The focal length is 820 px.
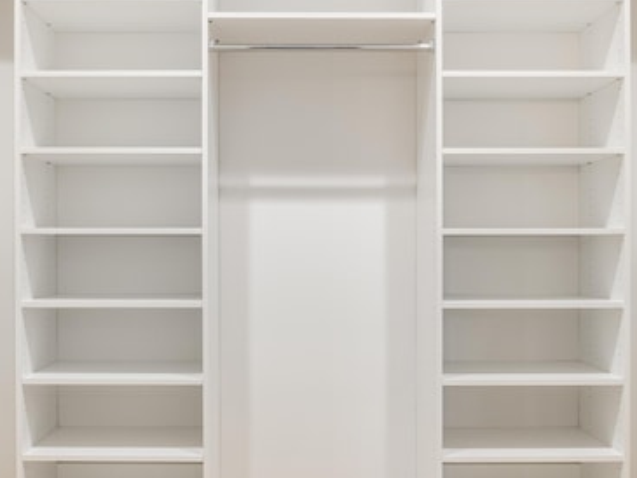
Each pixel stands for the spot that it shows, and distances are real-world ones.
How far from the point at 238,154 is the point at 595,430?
1742mm

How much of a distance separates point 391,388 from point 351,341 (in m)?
0.25

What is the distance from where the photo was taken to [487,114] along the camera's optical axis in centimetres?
327

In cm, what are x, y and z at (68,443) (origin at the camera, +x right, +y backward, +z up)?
(-91, -298, -75)

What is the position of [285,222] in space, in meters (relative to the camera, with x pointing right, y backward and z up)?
(-0.13, -3.27, 0.07)

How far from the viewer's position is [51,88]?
304cm

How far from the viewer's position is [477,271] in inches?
128

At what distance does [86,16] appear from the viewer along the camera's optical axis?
3.03 m

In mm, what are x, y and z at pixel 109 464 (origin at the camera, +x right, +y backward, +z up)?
(-837, -3267, -904)

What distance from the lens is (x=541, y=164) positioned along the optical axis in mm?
3240

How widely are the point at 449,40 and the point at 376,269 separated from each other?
965 mm

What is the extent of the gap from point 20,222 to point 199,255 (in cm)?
72

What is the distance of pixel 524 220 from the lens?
3267 millimetres

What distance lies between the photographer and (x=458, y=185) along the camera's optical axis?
3262 mm

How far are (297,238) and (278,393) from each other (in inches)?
24.6

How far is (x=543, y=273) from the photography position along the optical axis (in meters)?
3.26

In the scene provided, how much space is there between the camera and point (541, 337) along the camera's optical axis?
3.27 meters

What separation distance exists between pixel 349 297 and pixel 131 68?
1.26m
